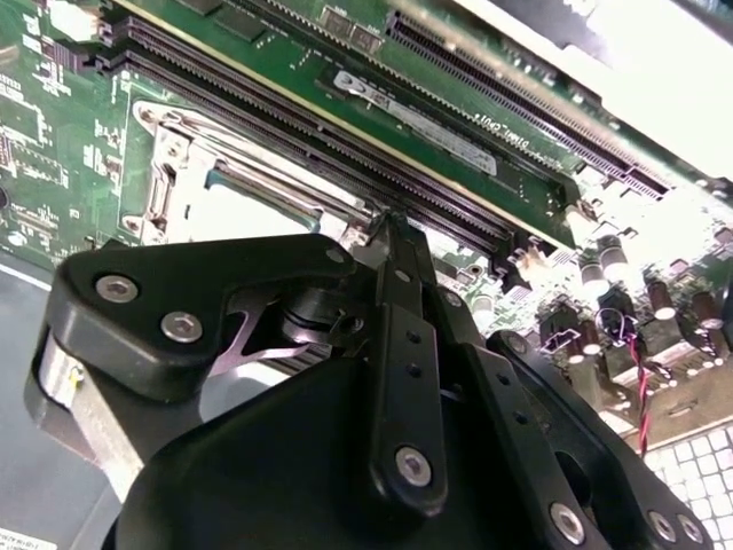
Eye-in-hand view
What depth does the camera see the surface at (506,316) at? About 185 millimeters
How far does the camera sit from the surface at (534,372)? About 114 millimeters
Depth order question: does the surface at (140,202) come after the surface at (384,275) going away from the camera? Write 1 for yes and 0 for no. 1
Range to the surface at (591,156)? About 122 millimeters
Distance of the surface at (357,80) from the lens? About 116 millimeters
